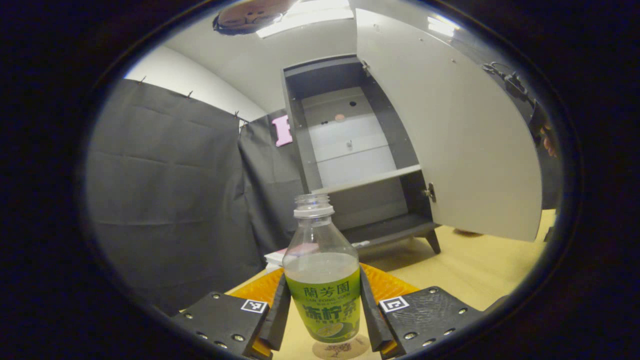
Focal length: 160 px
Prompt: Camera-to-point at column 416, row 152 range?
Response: The depth is 456mm.

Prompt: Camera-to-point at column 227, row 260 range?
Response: The depth is 839mm.

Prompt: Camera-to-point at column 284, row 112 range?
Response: The depth is 1410mm.

